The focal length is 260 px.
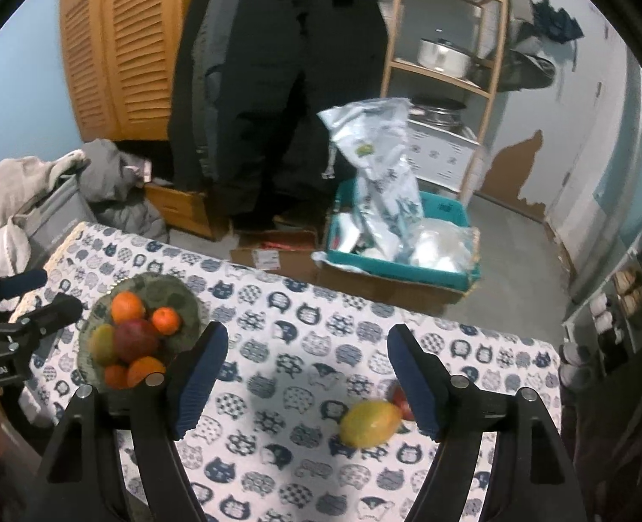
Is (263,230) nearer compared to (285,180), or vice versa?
(285,180)

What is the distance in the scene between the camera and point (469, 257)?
1.633 feet

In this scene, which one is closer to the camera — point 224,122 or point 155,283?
point 155,283

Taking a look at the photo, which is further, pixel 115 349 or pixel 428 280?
pixel 428 280

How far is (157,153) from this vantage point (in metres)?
0.882

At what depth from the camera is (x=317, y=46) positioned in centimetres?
41.6

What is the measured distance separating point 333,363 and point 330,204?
43.0 centimetres

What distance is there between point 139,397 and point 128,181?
97.5 cm

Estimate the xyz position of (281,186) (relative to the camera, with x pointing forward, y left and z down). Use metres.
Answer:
(0.675, 0.103, -0.196)

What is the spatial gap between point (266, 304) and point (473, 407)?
0.358 metres

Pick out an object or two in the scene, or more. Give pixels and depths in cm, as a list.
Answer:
- yellow lemon (370, 422): 26.2 cm
- wooden shelf (432, 72): 51.2 cm
- table (301, 326): 39.3 cm

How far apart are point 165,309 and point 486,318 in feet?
3.430

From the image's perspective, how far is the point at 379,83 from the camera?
574 millimetres

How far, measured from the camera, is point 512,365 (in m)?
0.354

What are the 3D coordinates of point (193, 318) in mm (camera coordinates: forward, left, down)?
(387, 205, 94)

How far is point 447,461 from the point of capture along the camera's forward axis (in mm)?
46

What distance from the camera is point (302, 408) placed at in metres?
0.319

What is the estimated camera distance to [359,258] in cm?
52.6
